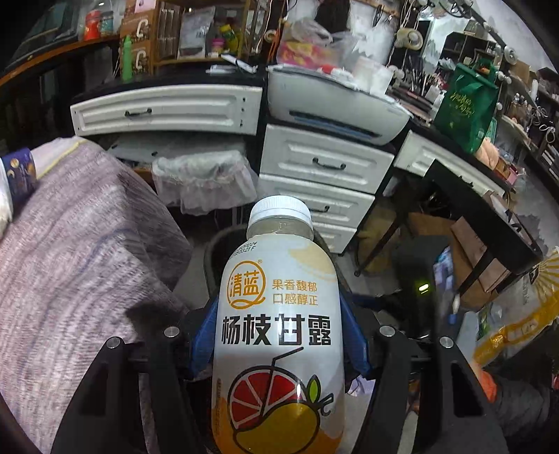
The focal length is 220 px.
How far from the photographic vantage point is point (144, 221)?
0.217m

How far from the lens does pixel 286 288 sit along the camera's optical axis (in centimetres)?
8.3

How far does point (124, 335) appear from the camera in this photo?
3.06 inches

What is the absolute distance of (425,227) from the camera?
0.606 metres

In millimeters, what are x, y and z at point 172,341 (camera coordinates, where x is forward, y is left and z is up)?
(65, 40, -42)

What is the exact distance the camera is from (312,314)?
79 mm

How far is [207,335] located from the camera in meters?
0.080

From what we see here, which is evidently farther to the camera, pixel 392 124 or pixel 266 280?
pixel 392 124

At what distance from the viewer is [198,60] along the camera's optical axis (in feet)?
1.633

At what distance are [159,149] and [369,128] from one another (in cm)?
67.2

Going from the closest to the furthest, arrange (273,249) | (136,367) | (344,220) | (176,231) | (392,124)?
(136,367) < (273,249) < (176,231) < (392,124) < (344,220)

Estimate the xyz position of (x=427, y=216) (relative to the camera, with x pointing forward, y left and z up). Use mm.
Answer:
(647, -536, 43)

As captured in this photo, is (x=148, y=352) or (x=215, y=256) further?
(x=215, y=256)

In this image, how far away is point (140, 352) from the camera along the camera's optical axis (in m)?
0.061

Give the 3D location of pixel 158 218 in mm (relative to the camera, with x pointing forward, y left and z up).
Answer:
(251, 158, 13)

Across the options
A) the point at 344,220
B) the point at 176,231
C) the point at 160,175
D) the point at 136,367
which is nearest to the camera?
the point at 136,367

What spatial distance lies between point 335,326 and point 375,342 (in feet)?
0.061

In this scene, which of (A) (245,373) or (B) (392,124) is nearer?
(A) (245,373)

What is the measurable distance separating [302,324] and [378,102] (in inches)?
20.80

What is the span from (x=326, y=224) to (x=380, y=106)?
46.0cm

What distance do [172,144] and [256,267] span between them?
729mm

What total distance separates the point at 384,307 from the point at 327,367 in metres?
0.119

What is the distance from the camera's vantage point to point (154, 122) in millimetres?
495
